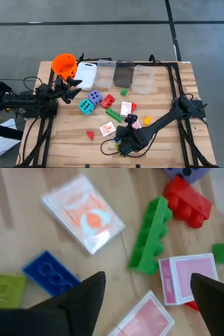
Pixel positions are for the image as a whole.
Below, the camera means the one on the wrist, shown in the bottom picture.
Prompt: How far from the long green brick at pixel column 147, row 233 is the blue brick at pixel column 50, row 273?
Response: Straight line: 0.139 meters.

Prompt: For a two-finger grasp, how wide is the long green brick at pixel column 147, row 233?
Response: Roughly 0.039 meters.

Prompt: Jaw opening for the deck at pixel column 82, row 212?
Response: Around 0.091 meters, I'd say.

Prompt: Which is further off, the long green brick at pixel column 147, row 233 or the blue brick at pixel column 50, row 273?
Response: The farther one is the long green brick.

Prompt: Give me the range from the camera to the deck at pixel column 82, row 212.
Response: Roughly 0.198 meters from the viewpoint.

